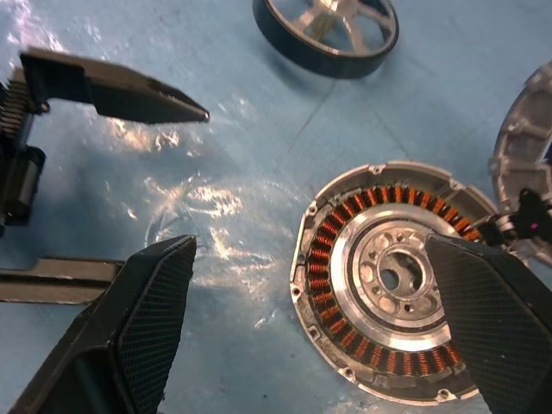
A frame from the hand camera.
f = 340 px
Query: Could you estimate how far the point at (460, 279) is from the camera? Tell me briefly.
Result: The point at (460, 279) sits about 8.5 cm away.
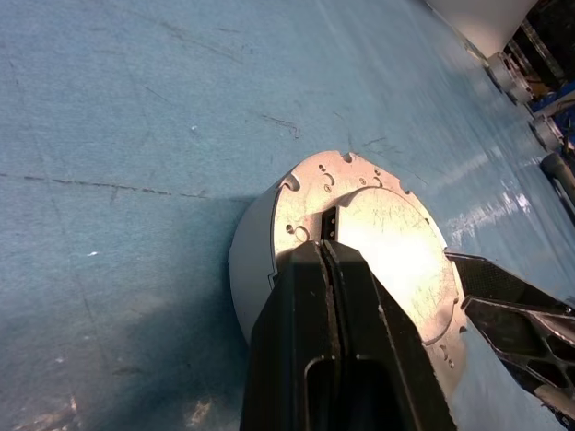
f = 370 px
Query: Could you estimate how far the lid seen at (381, 245) is from the camera? Tell me briefly.
Result: The lid seen at (381, 245) sits about 11.8 cm away.
